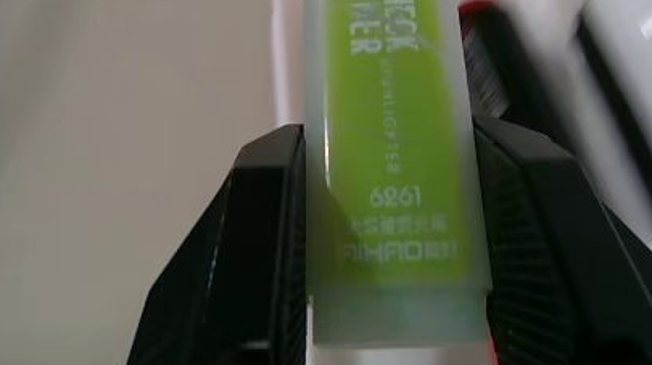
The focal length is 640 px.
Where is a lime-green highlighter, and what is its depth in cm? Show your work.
Pixel: (385, 44)
Edge pixels: (306, 48), (461, 44)
Span in the image = √((461 - 306)² + (48 - 44)²) = 155 px
Physical span ≈ 2.4 cm
Distance = focal length × physical span / span in the image = 640 × 2.4 / 155 = 9.9 cm
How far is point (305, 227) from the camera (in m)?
0.085
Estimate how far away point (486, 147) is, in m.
0.086
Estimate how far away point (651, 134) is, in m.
0.167
